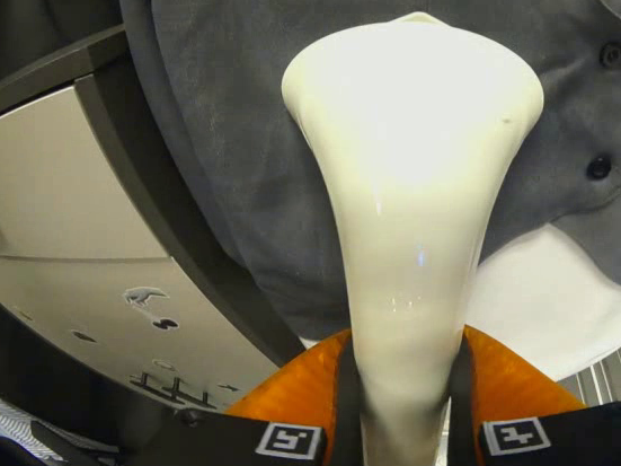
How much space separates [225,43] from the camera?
0.145m

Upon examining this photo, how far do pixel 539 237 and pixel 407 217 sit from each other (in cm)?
14.0

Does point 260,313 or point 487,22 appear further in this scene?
point 260,313

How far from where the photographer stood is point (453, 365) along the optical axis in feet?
0.372

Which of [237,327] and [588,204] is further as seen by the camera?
[237,327]

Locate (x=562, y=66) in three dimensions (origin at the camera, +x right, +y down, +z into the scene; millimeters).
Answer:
(114, -88, 124)

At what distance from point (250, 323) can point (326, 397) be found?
0.276m

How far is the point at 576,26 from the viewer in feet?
0.353

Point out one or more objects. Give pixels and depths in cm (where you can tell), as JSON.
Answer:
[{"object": "pale grey drawer cabinet", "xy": [46, 236]}, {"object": "garment steamer", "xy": [406, 211], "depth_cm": 11.7}]

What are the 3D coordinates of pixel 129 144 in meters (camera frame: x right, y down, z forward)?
(-0.108, -0.052, 0.190)

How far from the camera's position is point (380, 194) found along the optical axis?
0.393 feet

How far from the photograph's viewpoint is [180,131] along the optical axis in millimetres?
187

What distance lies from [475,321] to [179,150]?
0.796 feet

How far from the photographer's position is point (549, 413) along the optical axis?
0.072 m

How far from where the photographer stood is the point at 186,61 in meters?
0.148

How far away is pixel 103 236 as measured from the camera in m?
0.248

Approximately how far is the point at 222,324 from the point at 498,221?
273 mm

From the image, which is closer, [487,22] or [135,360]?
[487,22]
